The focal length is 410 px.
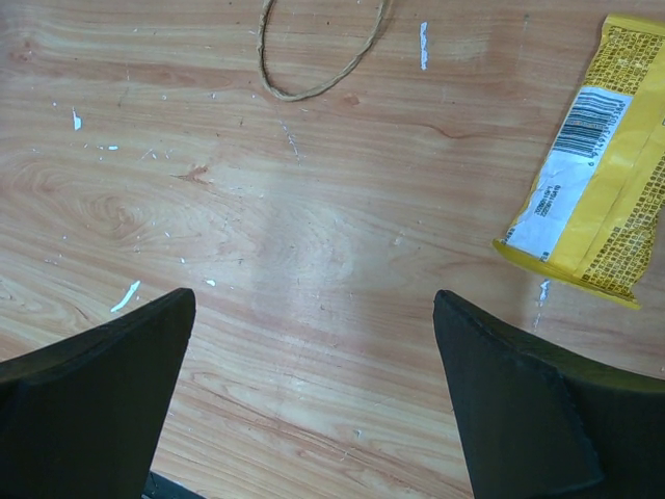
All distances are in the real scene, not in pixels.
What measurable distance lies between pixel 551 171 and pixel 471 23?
9.0 centimetres

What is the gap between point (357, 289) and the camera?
228 millimetres

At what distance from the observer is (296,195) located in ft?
0.790

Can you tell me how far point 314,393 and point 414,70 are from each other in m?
0.191

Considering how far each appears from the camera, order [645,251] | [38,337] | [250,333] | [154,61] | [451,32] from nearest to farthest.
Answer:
[645,251]
[451,32]
[250,333]
[154,61]
[38,337]

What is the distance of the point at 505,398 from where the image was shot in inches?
3.57

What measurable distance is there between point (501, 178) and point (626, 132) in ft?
0.176

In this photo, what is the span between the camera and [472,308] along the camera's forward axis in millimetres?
123

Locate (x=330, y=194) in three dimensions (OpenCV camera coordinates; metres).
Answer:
(0.001, -0.030, 0.234)

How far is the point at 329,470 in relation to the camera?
0.232 meters

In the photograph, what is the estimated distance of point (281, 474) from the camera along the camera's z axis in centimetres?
24.2

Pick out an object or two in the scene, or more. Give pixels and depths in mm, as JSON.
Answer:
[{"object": "yellow packet", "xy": [597, 207], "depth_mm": 169}]

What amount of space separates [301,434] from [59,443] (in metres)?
0.181

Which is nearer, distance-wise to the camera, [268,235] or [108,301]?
[268,235]

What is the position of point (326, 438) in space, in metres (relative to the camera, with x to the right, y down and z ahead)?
(-0.002, 0.111, 0.233)

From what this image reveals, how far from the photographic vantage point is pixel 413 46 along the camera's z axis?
0.219 m

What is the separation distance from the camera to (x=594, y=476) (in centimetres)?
6.4

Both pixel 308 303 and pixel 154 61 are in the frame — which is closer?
pixel 308 303
